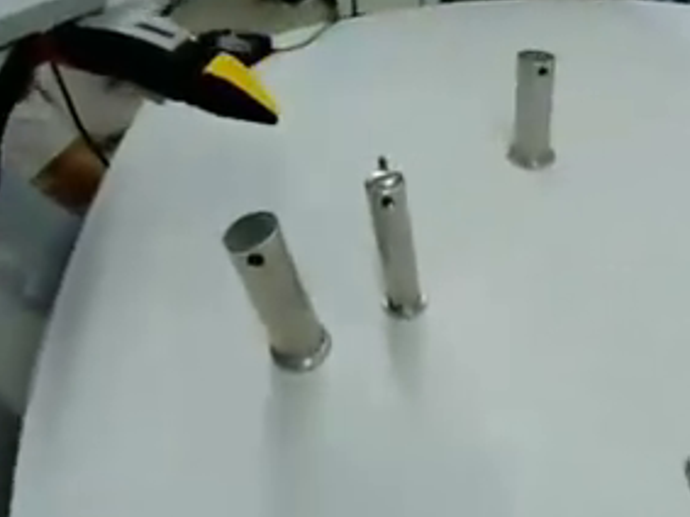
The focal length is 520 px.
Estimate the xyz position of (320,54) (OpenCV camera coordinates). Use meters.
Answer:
(-0.028, -0.191, 0.459)

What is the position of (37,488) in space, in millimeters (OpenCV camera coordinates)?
(-145, 93, 188)

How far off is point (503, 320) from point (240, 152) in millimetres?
223

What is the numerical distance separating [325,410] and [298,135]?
0.213 m

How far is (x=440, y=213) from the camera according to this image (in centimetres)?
25.6

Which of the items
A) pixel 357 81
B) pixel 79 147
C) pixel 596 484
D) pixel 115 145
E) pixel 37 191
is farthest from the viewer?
pixel 115 145

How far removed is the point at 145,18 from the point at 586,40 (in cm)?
36.6

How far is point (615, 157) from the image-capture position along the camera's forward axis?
0.886 ft

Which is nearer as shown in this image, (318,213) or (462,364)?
(462,364)

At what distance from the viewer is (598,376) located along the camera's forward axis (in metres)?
0.172

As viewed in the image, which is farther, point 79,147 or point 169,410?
point 79,147

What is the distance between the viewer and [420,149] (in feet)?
0.992

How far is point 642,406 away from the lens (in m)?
0.159

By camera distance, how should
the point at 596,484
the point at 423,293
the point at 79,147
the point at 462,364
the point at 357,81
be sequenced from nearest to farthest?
the point at 596,484 < the point at 462,364 < the point at 423,293 < the point at 357,81 < the point at 79,147

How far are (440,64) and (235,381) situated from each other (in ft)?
1.003

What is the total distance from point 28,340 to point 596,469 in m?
0.308

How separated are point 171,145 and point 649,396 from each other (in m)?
0.361

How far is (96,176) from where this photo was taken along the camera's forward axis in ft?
2.206

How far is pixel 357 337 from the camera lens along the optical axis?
20.9 centimetres

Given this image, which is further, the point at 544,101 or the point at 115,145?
the point at 115,145

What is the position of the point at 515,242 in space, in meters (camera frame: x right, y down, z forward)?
(0.078, -0.009, 0.231)

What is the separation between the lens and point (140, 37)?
0.244 m

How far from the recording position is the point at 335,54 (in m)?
0.450
